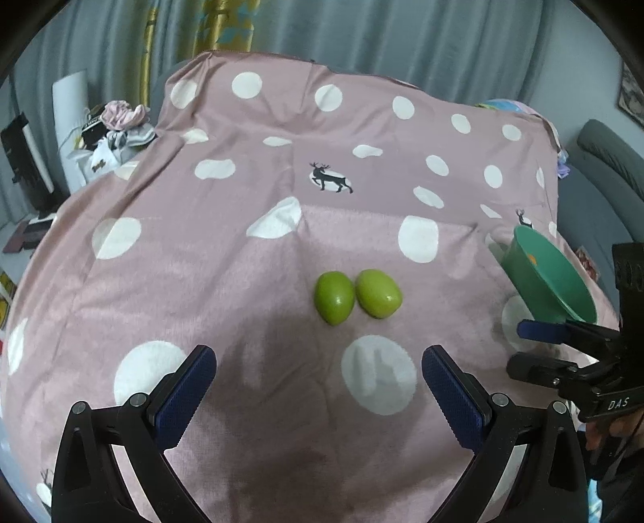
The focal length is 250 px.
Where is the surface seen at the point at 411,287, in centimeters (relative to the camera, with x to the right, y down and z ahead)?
(10.2, 1.4, 26.1)

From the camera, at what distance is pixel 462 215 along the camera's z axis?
0.424m

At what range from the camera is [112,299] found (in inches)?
6.53

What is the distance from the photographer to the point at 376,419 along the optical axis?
0.156 meters

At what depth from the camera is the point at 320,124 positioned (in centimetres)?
50.1

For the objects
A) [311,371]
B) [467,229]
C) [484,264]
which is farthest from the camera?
[467,229]

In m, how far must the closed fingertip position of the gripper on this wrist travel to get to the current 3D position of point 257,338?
0.052

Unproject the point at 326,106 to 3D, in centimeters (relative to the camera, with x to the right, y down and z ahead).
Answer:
(1.4, -39.0, 47.8)

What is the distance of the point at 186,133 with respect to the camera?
1.345 feet

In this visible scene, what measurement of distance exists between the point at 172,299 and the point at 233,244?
3.36 inches

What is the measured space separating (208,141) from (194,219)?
258 millimetres

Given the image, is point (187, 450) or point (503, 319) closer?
point (187, 450)

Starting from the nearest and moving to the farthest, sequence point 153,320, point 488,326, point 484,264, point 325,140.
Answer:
point 153,320
point 488,326
point 484,264
point 325,140

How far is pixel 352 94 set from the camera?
0.477 metres

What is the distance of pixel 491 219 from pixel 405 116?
1.105ft

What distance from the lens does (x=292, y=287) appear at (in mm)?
190

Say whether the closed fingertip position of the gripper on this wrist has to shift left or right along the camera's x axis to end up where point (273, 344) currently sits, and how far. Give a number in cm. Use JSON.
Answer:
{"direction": "left", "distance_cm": 3.0}

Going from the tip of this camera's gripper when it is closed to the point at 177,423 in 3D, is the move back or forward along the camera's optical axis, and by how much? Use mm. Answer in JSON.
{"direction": "back", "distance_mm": 66}

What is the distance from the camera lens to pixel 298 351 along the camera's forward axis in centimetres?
15.4

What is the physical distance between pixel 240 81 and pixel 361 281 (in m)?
0.524

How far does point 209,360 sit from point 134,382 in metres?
0.101

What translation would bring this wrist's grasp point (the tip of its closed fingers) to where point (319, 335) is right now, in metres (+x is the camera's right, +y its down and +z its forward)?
(0.000, 0.013, 0.060)

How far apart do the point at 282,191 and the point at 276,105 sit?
31.3 centimetres

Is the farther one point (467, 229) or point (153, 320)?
point (467, 229)

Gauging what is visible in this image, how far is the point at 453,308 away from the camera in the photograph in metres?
0.248

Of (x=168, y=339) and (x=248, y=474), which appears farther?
(x=168, y=339)

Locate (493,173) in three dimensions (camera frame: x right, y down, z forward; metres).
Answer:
(0.508, -0.297, 0.551)
